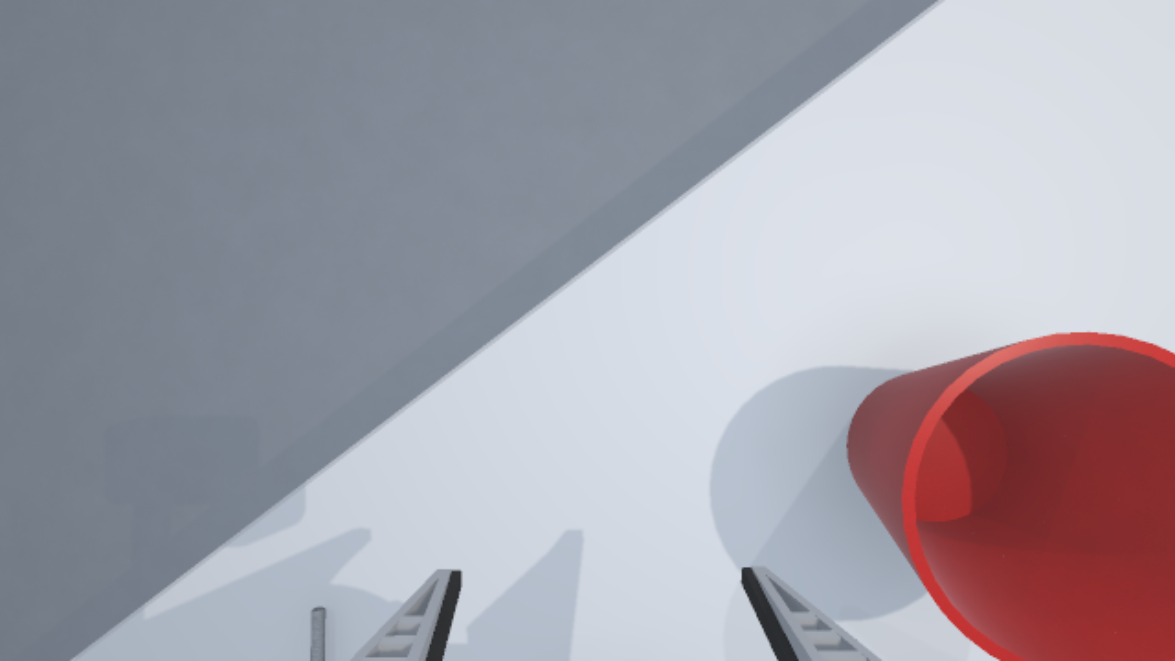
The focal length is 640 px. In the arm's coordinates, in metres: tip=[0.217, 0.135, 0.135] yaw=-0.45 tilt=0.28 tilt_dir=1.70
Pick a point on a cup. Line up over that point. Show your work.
Cup: pixel (1034, 492)
Spot straight below the gripper: (627, 477)
Offset right in the picture ≈ 0.139 m
Offset up in the picture ≈ 0.003 m
Picture right, in the arm's axes = (cos(yaw), sin(yaw)) = (cos(-0.45), sin(-0.45)) = (0.900, -0.435)
Picture up, in the arm's axes = (-sin(yaw), cos(yaw)) = (0.435, 0.900)
Move = offset right * picture right + offset up * picture up = 0.139 * (0.900, -0.435) + 0.003 * (0.435, 0.900) = (0.126, -0.058) m
New position = tip + move = (0.217, 0.135) + (0.126, -0.058) = (0.343, 0.077) m
Length of the move = sqrt(0.126^2 + (-0.058)^2) = 0.139 m
Lined up before moving (within 0.02 m)? 0.139 >= 0.02, so no
